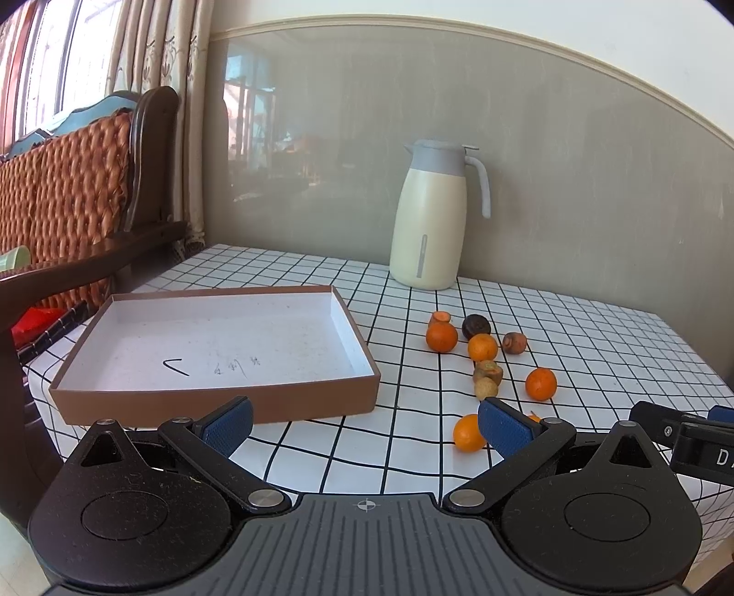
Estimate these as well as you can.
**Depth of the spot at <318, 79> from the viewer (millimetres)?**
around 603 mm

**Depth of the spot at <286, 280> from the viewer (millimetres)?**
around 600 mm

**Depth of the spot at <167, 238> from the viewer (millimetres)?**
around 655 mm

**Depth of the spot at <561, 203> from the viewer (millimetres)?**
around 628 mm

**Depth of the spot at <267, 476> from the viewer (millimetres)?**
around 243 mm

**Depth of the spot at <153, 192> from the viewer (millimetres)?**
around 629 mm

